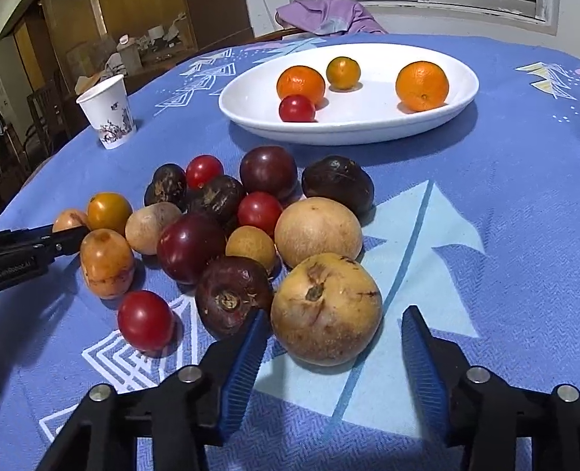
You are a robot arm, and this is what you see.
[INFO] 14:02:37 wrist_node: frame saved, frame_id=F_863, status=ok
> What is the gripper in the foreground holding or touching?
Nothing clearly held; its open jaws are near a round, tan fruit.
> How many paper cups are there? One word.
One
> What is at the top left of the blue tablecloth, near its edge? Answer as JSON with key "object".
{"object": "white paper cup"}
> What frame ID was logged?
F_863
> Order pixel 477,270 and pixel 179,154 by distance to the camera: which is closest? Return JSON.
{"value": "pixel 477,270"}
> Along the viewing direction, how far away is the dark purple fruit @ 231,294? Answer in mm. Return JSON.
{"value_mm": 142}
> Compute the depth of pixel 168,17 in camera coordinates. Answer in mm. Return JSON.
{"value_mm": 1342}
